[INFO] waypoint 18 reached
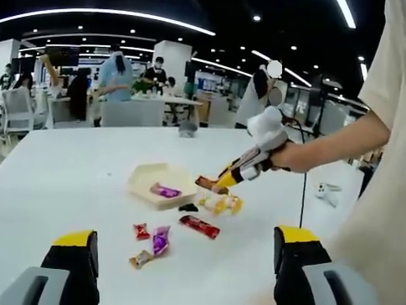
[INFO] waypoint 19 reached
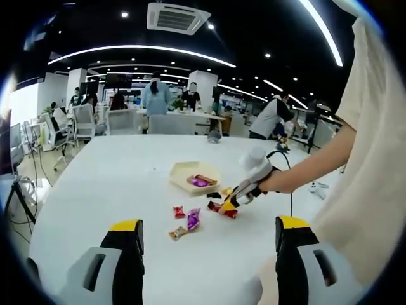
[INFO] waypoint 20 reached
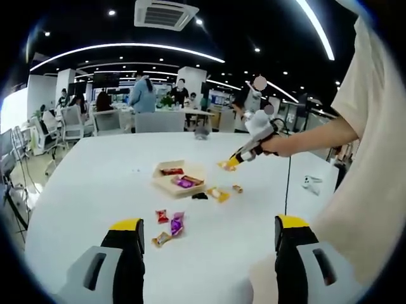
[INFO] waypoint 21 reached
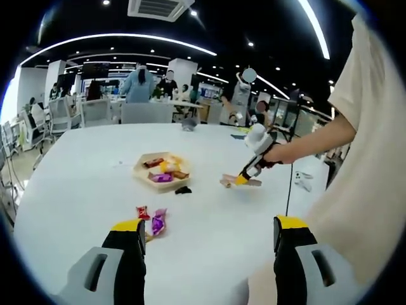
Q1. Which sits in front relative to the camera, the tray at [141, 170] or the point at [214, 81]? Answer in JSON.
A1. {"value": "tray at [141, 170]"}

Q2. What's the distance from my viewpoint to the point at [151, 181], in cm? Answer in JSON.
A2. {"value_cm": 36.9}

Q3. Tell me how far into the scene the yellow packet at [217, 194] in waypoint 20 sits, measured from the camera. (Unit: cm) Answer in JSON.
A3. {"value_cm": 45.6}

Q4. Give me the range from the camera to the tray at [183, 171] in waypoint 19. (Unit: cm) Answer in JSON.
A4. {"value_cm": 57.8}

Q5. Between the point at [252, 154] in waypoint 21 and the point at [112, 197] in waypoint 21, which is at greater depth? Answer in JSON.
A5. {"value": "point at [252, 154] in waypoint 21"}

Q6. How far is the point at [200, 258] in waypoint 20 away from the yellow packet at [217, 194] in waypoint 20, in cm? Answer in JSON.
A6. {"value_cm": 24.6}

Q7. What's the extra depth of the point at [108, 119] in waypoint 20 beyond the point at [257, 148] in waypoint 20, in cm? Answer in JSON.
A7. {"value_cm": 104.9}

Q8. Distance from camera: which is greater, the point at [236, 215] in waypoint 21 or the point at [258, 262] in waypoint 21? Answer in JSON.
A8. {"value": "point at [236, 215] in waypoint 21"}

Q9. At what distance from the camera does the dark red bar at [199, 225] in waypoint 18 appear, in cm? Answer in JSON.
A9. {"value_cm": 39.7}

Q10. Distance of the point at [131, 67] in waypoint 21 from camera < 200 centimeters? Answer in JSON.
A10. {"value": false}

